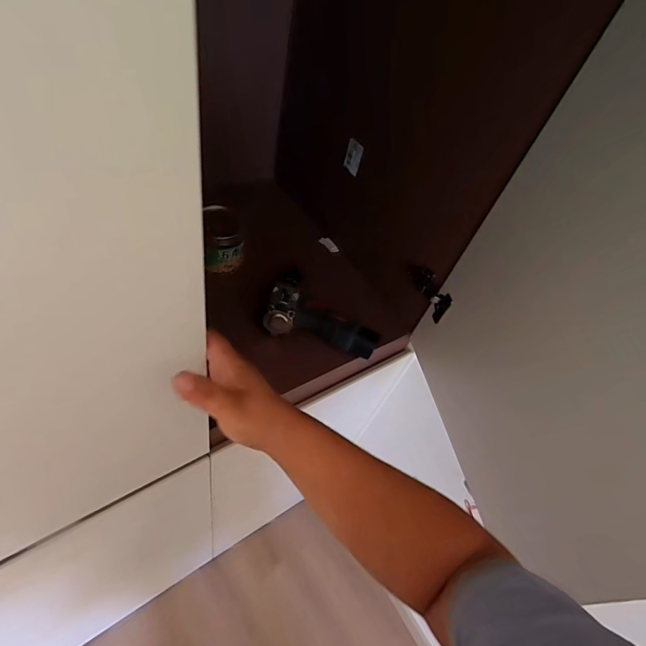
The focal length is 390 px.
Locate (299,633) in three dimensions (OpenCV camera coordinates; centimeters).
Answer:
(-7.6, 99.7, 126.6)

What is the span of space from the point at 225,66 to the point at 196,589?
1.491m

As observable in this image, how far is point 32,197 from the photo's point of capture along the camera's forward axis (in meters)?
0.632

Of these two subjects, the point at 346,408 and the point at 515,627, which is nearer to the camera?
the point at 515,627

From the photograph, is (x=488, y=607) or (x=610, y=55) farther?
(x=610, y=55)

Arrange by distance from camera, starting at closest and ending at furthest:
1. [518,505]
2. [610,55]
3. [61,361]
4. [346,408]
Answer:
[610,55] < [518,505] < [61,361] < [346,408]

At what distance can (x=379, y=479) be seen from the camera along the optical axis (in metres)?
0.414

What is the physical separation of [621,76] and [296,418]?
1.491 ft

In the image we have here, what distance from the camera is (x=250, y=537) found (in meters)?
1.361

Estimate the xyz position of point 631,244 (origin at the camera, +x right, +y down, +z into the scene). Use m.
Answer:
(0.228, -0.058, 0.293)

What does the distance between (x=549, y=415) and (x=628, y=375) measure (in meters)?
0.139

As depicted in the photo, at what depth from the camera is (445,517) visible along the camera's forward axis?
1.329ft

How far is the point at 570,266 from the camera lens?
0.386m

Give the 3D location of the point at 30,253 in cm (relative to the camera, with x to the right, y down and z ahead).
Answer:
(-46.6, -11.1, 62.6)

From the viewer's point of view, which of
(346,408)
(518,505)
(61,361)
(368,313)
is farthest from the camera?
(346,408)

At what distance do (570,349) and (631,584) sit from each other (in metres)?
0.284

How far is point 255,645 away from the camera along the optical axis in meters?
1.240

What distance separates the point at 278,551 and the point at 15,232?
1232 millimetres

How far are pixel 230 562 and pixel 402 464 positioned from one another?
824 mm

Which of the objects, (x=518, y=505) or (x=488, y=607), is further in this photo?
(x=518, y=505)

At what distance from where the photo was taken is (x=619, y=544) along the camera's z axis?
0.455m

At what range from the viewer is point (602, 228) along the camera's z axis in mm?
328

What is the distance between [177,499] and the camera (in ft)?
4.336
